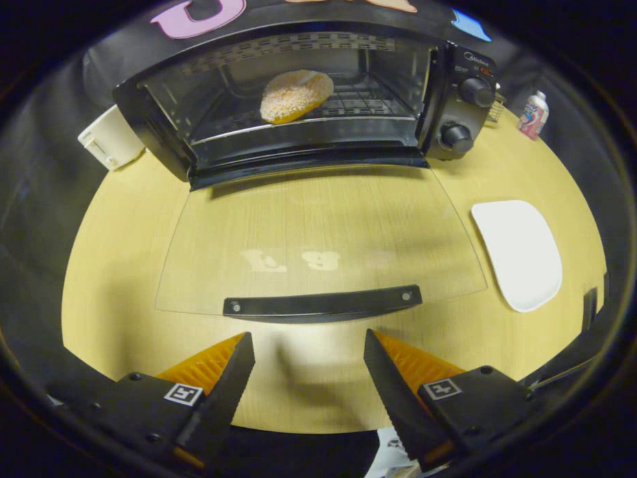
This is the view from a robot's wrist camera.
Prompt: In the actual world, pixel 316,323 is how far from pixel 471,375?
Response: About 12.4 cm apart.

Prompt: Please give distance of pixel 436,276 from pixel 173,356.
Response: About 25.9 cm, straight-line.

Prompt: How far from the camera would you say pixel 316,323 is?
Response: Estimated at 16.5 cm.

